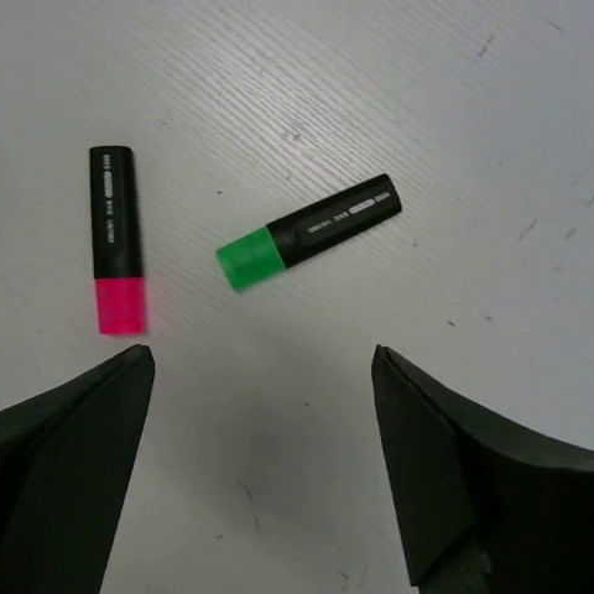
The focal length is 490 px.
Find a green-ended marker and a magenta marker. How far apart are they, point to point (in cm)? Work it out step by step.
Green-ended marker: at (329, 222), depth ≈ 26.5 cm
Magenta marker: at (113, 182), depth ≈ 26.6 cm
Gap in the image plane ≈ 12.1 cm
Depth gap = 26.6 − 26.5 = 0.1 cm
Total distance = √(gap in the image plane² + depth gap²) = √(12.1² + 0.1²) = 12.1 cm
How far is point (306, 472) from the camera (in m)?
0.30
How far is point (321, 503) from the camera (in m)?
0.30
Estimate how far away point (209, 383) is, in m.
0.29
